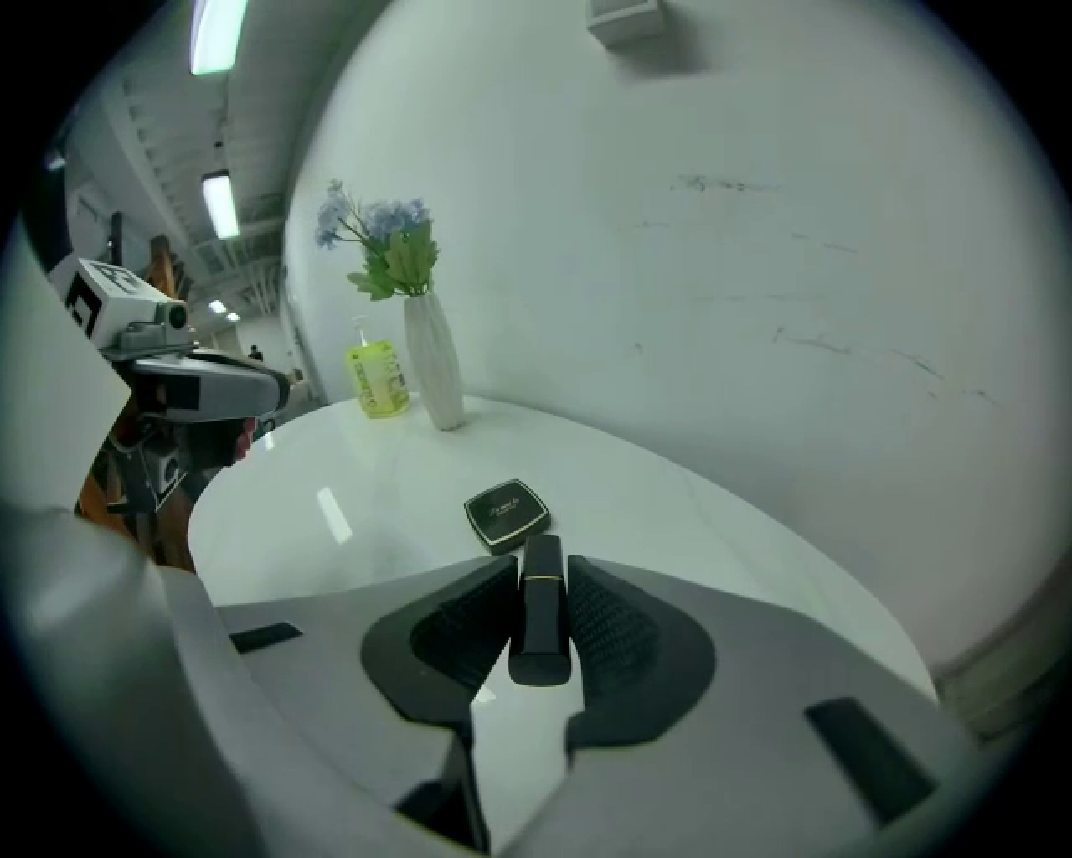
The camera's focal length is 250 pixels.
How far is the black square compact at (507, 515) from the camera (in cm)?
22.6
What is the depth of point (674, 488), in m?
0.262
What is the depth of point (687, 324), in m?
0.256
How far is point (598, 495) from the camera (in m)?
0.265
